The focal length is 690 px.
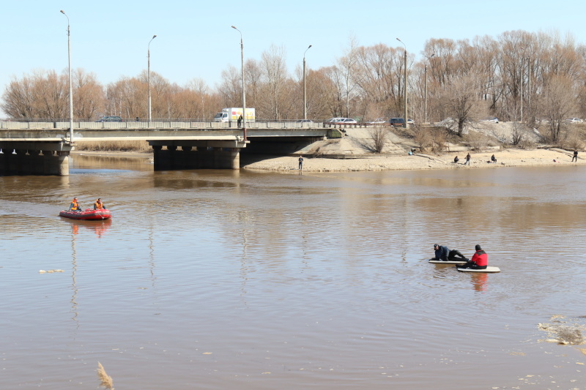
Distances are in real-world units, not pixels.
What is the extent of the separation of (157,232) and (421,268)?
1371cm

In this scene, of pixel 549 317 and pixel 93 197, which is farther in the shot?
pixel 93 197

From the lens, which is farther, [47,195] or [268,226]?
[47,195]

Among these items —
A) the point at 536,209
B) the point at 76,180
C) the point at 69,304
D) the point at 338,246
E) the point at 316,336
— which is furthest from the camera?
the point at 76,180

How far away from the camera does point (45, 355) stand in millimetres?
14242

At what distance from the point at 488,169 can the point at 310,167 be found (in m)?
19.1

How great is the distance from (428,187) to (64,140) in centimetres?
3130

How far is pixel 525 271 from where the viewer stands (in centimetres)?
2242

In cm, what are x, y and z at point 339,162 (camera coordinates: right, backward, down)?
(496, -7356, -344)

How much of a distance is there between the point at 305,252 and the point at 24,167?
159ft

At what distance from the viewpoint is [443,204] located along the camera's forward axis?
42.6m

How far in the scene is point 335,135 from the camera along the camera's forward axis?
261 feet

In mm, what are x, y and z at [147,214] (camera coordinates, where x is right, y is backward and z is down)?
(-8172, -38750, 1070)

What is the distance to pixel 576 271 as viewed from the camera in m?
22.3

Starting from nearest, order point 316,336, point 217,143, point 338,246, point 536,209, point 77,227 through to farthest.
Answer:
point 316,336, point 338,246, point 77,227, point 536,209, point 217,143

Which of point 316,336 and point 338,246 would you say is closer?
point 316,336

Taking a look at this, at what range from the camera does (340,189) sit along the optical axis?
5228 cm

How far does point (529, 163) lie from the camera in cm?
7944

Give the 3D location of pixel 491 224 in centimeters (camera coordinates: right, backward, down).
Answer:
(972, -3369, 143)

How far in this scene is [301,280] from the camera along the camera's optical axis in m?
21.2

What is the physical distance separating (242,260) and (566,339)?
12353 millimetres

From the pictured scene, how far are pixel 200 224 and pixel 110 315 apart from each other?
17272 mm

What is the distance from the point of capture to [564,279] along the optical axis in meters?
21.1
